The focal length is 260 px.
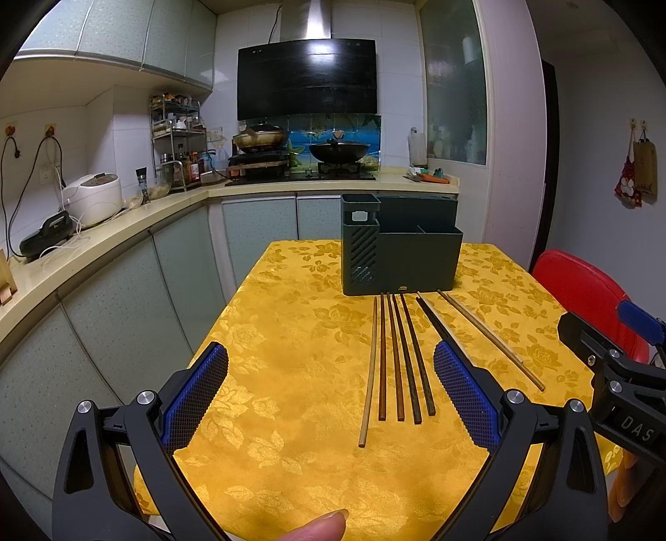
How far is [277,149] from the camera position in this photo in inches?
48.54

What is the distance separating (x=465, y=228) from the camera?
1013 millimetres

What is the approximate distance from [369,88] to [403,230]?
1257 mm

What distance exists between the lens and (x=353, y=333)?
352 mm

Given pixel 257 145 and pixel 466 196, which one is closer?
pixel 466 196

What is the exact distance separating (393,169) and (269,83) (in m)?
0.955

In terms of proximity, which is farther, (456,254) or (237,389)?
(456,254)

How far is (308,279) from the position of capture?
0.497 m

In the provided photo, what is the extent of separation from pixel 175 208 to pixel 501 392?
103.9cm

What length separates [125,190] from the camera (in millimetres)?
880

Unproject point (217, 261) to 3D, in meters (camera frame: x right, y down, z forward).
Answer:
(-0.589, -0.060, 1.239)

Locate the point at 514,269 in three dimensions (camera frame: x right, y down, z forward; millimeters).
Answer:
(456, -8, 515)

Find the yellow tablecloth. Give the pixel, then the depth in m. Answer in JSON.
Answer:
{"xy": [291, 333], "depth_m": 0.354}

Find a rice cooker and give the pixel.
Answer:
(94, 197)

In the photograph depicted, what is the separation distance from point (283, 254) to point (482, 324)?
45.9 centimetres

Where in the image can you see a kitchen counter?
(104,232)

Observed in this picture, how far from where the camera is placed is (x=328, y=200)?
3.600 ft

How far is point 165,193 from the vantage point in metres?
1.092

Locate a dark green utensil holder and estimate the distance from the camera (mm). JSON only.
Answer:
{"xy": [401, 258], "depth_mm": 410}

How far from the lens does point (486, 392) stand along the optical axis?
0.067m

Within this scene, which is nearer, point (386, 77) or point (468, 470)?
point (468, 470)
